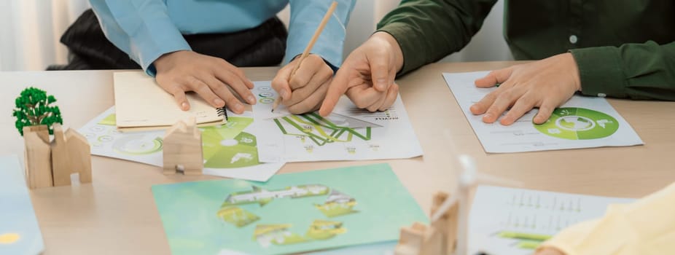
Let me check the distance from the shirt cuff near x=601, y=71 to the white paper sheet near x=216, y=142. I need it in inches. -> 23.1 inches
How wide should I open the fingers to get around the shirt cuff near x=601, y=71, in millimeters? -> 93 millimeters
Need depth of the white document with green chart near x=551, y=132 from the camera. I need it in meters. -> 1.554 meters
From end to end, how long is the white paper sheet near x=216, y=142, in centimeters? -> 27.4 centimeters
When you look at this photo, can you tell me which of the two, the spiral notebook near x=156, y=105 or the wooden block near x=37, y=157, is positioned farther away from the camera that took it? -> the spiral notebook
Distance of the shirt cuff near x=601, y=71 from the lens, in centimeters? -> 166.8 centimeters
